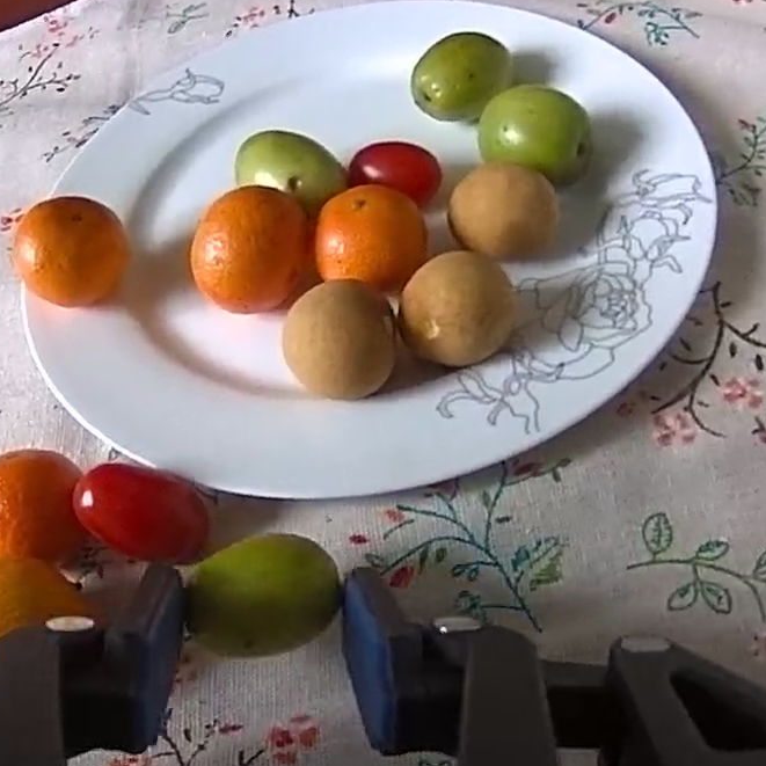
Q: Estimate, in the real 3D scene, the distance from the red tomato at (139,512) to the white plate at (618,70).
A: 0.199 m
Q: How wide does the hand have to open to take the red tomato?
A: 0.020 m
Q: What's the camera's distance to the green fruit?
A: 0.138 m
Q: How far into the scene is the white plate, counting from the camera?
A: 0.245 m
Q: Find the distance between the red tomato and the camera.
A: 0.187 m
